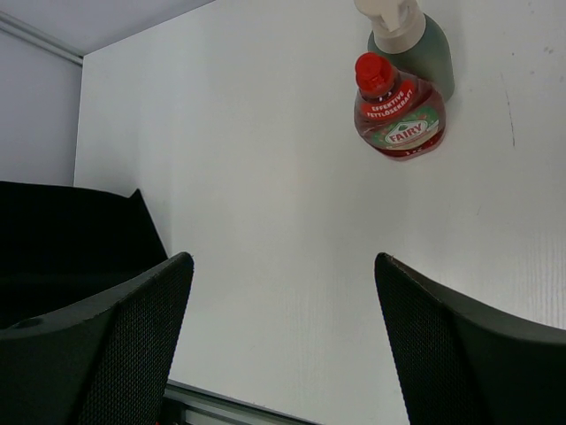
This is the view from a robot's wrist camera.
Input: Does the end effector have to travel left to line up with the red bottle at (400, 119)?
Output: no
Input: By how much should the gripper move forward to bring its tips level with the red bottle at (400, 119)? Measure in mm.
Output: 201 millimeters
